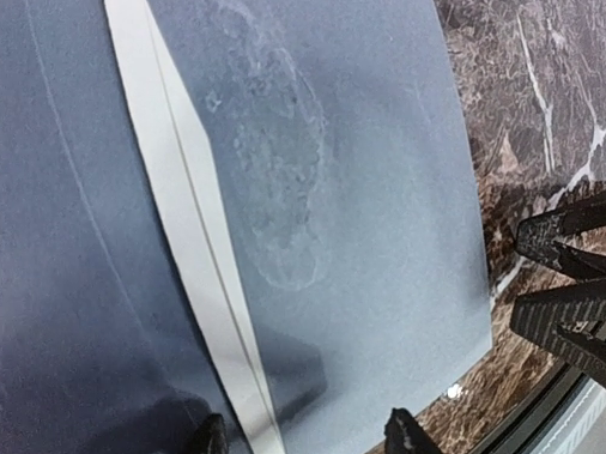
Could you estimate how far pixel (477, 353) is from the camera?
14.8 centimetres
what depth is pixel (383, 316) at
11.8 centimetres
Camera distance of pixel (482, 225)?
13.8 centimetres
